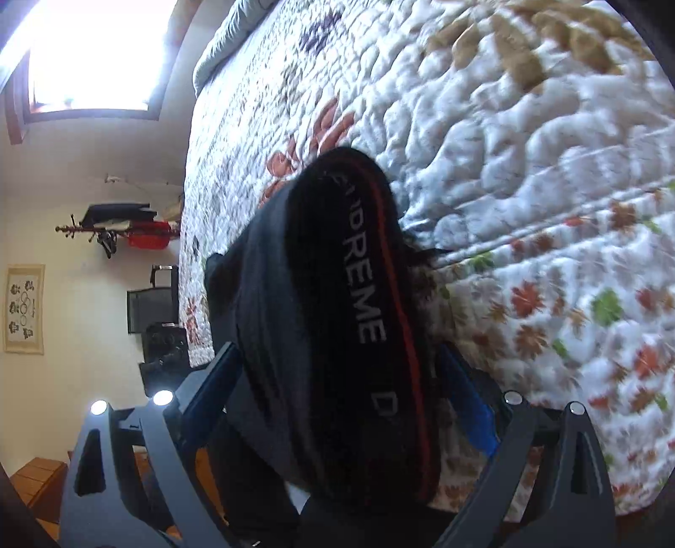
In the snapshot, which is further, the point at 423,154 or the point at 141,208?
the point at 141,208

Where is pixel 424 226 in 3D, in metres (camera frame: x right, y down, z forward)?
(0.043, -0.025, 0.124)

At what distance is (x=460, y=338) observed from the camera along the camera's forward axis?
0.11 metres

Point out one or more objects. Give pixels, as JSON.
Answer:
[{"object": "coat rack", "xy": [114, 233]}]

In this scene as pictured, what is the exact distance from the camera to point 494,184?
0.09 metres

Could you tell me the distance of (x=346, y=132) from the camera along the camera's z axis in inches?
6.56

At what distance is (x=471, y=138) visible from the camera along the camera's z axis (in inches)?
3.73

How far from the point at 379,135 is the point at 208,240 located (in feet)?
1.77

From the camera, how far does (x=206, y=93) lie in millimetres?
1011

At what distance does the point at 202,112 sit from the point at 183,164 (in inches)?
64.90

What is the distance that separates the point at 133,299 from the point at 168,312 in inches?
16.43

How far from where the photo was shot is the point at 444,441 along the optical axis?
0.363 ft

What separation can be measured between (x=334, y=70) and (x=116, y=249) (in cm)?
276.6

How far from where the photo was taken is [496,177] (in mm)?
90

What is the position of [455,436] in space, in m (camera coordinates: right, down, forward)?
(0.061, 0.083, 0.106)

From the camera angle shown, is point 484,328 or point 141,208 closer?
point 484,328

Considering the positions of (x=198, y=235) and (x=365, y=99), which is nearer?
(x=365, y=99)

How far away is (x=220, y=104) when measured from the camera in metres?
0.72
